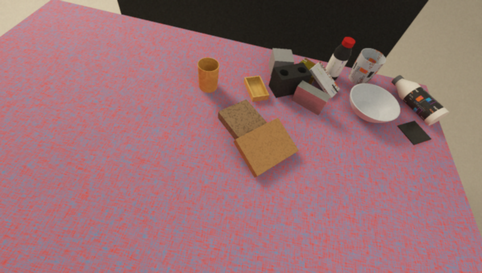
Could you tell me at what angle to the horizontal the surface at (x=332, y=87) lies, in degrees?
Around 26°.
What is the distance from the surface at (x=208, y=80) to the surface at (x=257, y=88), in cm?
Around 14.1 cm.
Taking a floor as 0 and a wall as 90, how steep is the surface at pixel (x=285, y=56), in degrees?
Around 0°.
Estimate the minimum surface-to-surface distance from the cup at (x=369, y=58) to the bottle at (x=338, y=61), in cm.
Around 3.2 cm.
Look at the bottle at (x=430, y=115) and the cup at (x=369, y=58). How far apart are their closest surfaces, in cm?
Around 5.8 cm.
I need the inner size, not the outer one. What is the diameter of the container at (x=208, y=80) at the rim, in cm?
Around 5.0 cm.
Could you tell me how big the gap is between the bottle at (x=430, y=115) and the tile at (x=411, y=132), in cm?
Around 1.9 cm.
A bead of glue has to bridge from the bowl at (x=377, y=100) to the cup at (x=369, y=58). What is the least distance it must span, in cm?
Around 3.4 cm.
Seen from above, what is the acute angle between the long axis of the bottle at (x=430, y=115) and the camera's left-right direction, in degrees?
Around 66°.
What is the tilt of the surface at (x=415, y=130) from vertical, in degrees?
Around 90°.
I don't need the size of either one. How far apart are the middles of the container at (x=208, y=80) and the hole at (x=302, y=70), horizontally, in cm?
Around 24.3 cm.
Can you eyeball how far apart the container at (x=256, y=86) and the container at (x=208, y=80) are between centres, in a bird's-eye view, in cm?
Around 12.9 cm.
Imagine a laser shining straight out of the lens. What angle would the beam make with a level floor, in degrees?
Around 55°.
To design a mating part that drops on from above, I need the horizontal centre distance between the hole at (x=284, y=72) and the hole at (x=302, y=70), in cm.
Around 5.3 cm.
